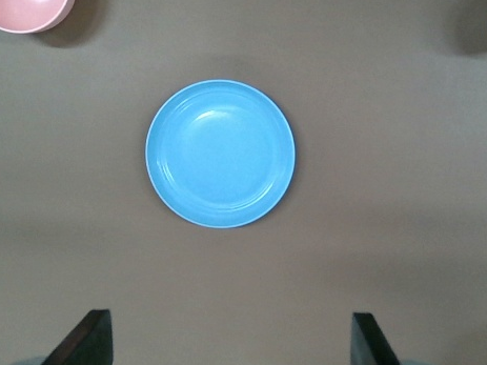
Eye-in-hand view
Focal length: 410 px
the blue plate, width approximately 19.9 centimetres
